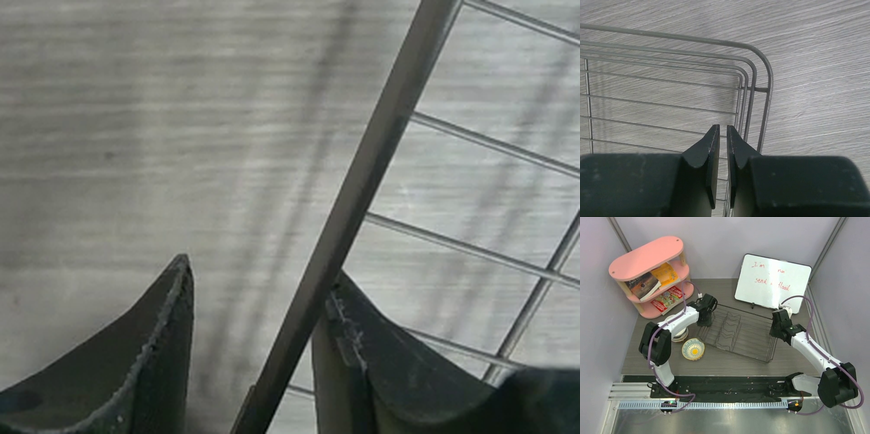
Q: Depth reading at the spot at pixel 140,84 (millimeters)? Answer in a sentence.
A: In this image, the depth of the spot at pixel 140,84 is roughly 197 millimeters.
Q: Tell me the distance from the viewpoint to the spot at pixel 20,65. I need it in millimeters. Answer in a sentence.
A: The camera is separated from the spot at pixel 20,65 by 195 millimeters.
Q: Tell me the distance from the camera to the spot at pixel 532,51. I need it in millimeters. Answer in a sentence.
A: The spot at pixel 532,51 is at a depth of 191 millimeters.
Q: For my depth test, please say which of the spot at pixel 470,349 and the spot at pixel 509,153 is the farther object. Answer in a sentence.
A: Ranking the spot at pixel 470,349 and the spot at pixel 509,153 by depth, the farther comes out as the spot at pixel 470,349.
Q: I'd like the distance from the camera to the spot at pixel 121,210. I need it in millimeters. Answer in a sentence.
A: Measured from the camera, the spot at pixel 121,210 is 215 millimeters away.
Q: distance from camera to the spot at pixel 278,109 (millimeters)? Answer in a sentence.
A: The distance from the camera to the spot at pixel 278,109 is 200 millimeters.
